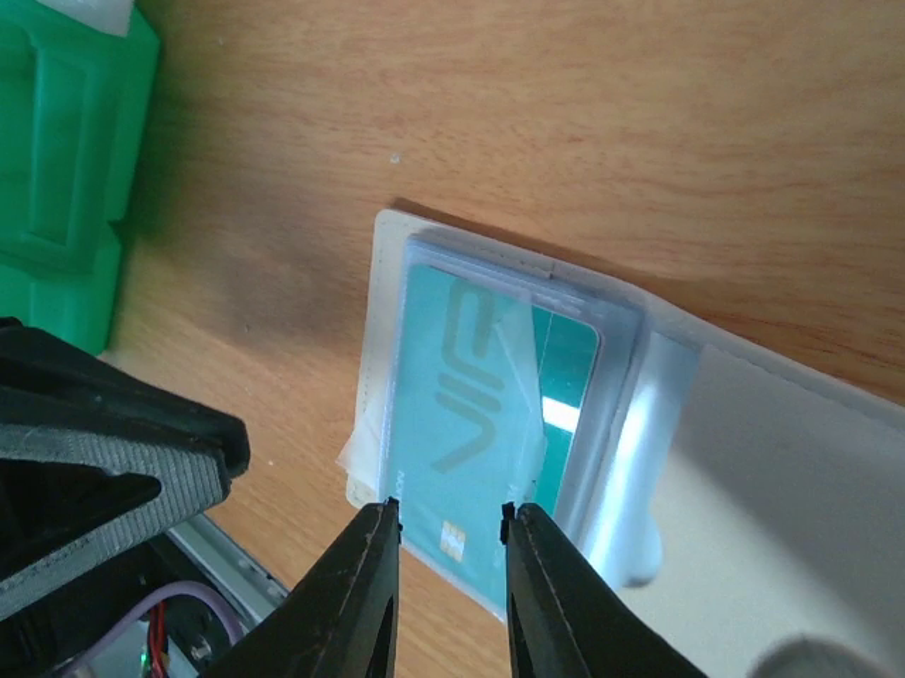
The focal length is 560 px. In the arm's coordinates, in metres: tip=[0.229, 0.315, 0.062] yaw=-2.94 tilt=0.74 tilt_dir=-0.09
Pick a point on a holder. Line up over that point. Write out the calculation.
Holder: at (379, 325)
Where the gripper would land: (577, 448)
Error right in the image ≈ -0.078 m
Error up in the image ≈ 0.015 m
Image right, in the arm's axes = (cos(yaw), sin(yaw)) = (cos(-2.94), sin(-2.94)) = (-0.980, -0.200)
Image up, in the arm's axes = (-sin(yaw), cos(yaw)) = (0.200, -0.980)
Move = error right · image right + error up · image up = -0.078 · (-0.980, -0.200) + 0.015 · (0.200, -0.980) = (0.079, 0.001) m
Target = tip + move = (0.229, 0.315) + (0.079, 0.001) = (0.308, 0.316) m
Length of the move = √(0.079² + 0.001²) = 0.079 m
Lined up before the move (within 0.02 m)? 0.079 ≥ 0.02, so no
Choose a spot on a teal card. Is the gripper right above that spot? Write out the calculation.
Teal card: at (481, 382)
Where the gripper would land: (577, 448)
Error right in the image ≈ -0.025 m
Error up in the image ≈ 0.011 m
Image right, in the arm's axes = (cos(yaw), sin(yaw)) = (cos(-2.94), sin(-2.94)) = (-0.980, -0.200)
Image up, in the arm's axes = (-sin(yaw), cos(yaw)) = (0.200, -0.980)
Move = error right · image right + error up · image up = -0.025 · (-0.980, -0.200) + 0.011 · (0.200, -0.980) = (0.027, -0.006) m
Target = tip + move = (0.229, 0.315) + (0.027, -0.006) = (0.256, 0.309) m
Length of the move = √(0.027² + (-0.006)²) = 0.028 m
Lined up (within 0.02 m)? 0.028 ≥ 0.02, so no
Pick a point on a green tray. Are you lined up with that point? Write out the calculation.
Green tray: at (57, 156)
Where the gripper would land: (577, 448)
Error right in the image ≈ -0.221 m
Error up in the image ≈ 0.072 m
Image right, in the arm's axes = (cos(yaw), sin(yaw)) = (cos(-2.94), sin(-2.94)) = (-0.980, -0.200)
Image up, in the arm's axes = (-sin(yaw), cos(yaw)) = (0.200, -0.980)
Move = error right · image right + error up · image up = -0.221 · (-0.980, -0.200) + 0.072 · (0.200, -0.980) = (0.231, -0.026) m
Target = tip + move = (0.229, 0.315) + (0.231, -0.026) = (0.460, 0.289) m
Length of the move = √(0.231² + (-0.026)²) = 0.232 m
Lined up (within 0.02 m)? 0.232 ≥ 0.02, so no
